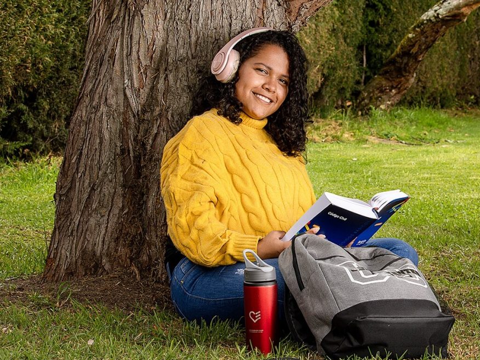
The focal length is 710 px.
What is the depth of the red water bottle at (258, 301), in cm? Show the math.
Endpoints: (260, 258), (260, 352)
Actual size ≈ 34.4 cm
Size in the image = 352 - 258 = 94 px
Distance = focal length · actual size / size in the image = 710 · 34.4 / 94 = 259.8 cm
